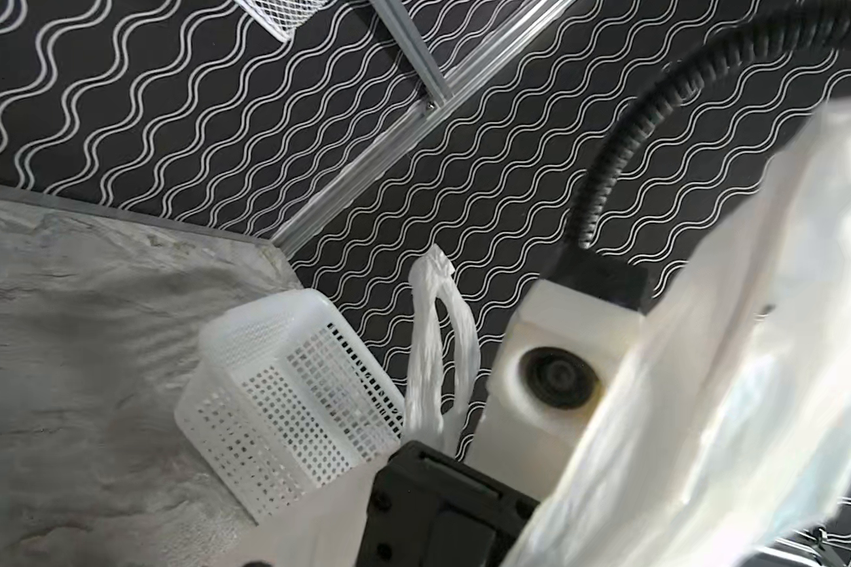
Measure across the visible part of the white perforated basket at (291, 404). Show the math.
Physical size ~ 24.3 cm
Edges: (205, 458), (361, 341)
Size in pixels = sqrt((361 - 205)**2 + (458 - 341)**2) = 195 px
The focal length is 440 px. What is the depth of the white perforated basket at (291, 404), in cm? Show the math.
Depth = focal length * physical size / size in pixels = 440 * 24.3 / 195 = 54.8 cm
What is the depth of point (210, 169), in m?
0.59
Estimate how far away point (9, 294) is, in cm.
36.2
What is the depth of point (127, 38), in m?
0.40
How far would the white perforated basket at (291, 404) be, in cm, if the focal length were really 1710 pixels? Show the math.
Depth = focal length * physical size / size in pixels = 1710 * 24.3 / 195 = 213.1 cm
